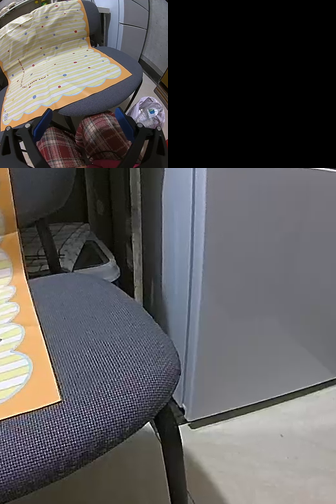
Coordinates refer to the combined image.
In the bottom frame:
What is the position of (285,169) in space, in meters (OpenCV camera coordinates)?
(0.213, -0.311, 0.662)

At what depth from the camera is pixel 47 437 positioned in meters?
0.292

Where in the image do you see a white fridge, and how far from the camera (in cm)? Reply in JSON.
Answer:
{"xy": [286, 253], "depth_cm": 76.9}

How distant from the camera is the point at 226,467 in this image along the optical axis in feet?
2.756

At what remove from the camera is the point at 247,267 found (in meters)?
0.749

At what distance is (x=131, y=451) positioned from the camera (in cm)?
87.5

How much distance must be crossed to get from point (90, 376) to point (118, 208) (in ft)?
1.986

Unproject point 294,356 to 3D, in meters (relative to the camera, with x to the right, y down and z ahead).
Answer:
(0.310, 0.039, 0.950)

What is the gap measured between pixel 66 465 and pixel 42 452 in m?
0.022

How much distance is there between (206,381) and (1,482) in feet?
2.089

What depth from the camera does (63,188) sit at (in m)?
0.562

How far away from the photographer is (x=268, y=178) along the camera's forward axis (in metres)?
0.661

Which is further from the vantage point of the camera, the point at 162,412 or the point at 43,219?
the point at 43,219

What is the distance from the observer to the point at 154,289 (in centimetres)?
93.0

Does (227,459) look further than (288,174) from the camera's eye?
Yes

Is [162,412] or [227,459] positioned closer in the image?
[162,412]

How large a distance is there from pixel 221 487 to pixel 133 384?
1.805 ft

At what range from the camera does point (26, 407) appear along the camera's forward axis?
0.313m
